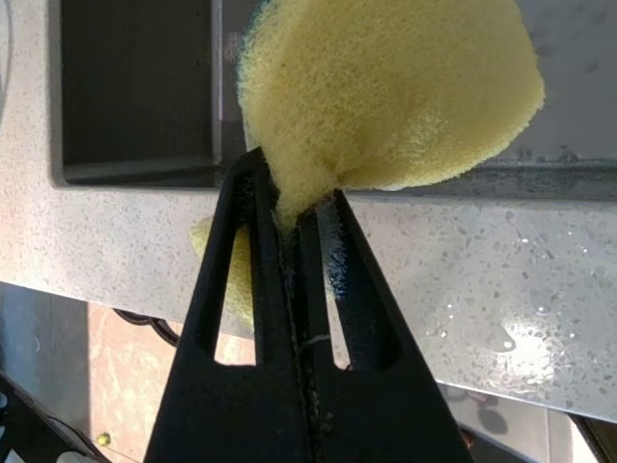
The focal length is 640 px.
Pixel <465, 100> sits 12.6 centimeters from the camera.
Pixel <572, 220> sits 32.0 centimeters from the camera.
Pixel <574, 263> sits 32.0 centimeters from the camera.
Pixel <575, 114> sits 54.0 centimeters from the camera.
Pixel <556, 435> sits 94.9 centimeters from the camera.
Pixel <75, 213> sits 56.3 centimeters from the camera.
